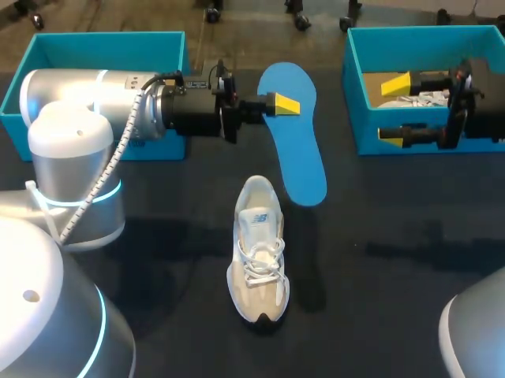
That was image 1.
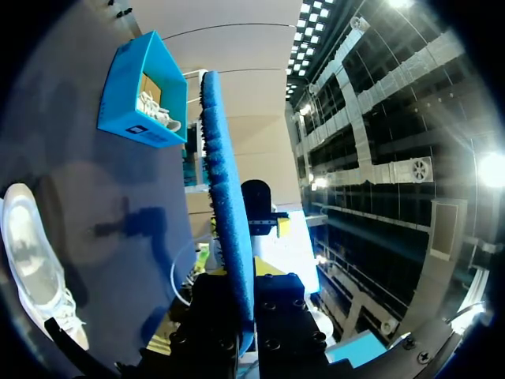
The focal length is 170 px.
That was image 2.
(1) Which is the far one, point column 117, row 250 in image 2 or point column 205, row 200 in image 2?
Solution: Point column 205, row 200 in image 2, I'd say.
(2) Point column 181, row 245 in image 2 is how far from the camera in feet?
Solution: 2.6ft from the camera.
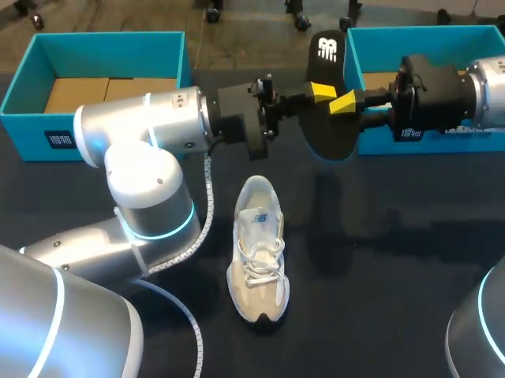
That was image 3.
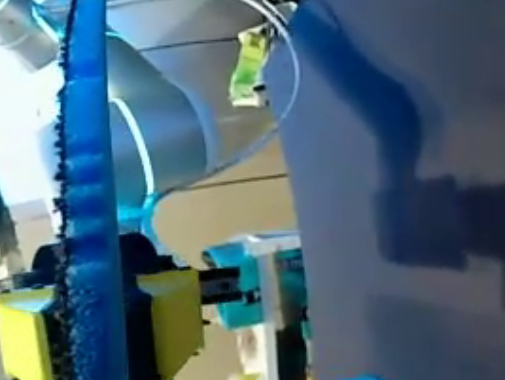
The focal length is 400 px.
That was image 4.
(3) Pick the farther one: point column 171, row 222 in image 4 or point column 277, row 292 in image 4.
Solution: Point column 171, row 222 in image 4, by depth.
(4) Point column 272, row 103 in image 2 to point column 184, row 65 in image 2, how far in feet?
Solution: Roughly 5.0ft.
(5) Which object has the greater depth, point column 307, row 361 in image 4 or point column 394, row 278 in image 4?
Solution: The more distant is point column 307, row 361 in image 4.
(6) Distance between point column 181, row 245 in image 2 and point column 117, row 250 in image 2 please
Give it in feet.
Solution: Close to 1.6ft.
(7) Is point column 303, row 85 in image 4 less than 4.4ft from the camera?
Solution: Yes
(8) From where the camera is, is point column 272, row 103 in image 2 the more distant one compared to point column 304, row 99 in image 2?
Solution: No
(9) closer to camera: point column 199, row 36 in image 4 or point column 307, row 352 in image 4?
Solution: The closer one is point column 307, row 352 in image 4.
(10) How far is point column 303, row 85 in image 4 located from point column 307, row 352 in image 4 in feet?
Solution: It comes to 4.4ft.
